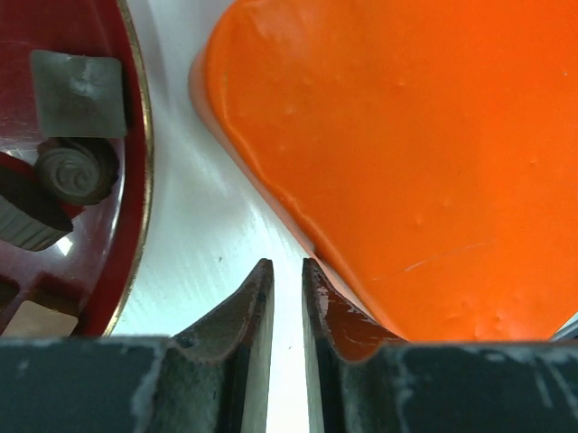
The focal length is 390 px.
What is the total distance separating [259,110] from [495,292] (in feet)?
0.402

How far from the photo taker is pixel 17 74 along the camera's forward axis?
13.9 cm

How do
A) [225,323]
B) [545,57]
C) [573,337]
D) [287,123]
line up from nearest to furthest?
[225,323] < [287,123] < [545,57] < [573,337]

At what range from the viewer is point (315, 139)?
0.391 ft

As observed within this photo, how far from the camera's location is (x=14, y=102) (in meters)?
0.141

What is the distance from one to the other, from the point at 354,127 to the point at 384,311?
68mm

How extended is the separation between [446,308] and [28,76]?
180 millimetres

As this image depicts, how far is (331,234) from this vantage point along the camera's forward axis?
130mm

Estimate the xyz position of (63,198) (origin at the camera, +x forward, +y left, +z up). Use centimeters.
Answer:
(14.3, 8.3, 0.7)

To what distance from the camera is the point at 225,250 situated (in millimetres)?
188

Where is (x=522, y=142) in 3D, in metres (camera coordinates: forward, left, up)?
(0.148, -0.090, 0.029)

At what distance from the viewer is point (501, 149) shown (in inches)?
5.74

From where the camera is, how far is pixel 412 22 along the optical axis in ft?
0.392

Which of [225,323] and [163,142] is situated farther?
[163,142]

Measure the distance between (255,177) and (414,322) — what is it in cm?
8.5

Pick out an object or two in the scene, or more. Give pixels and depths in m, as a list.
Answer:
- fluted cup [12,207]: 0.129 m
- dark square [78,93]: 0.133 m
- round swirl [78,169]: 0.140 m

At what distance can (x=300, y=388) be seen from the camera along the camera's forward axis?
0.745ft

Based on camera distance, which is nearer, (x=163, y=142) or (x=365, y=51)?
(x=365, y=51)
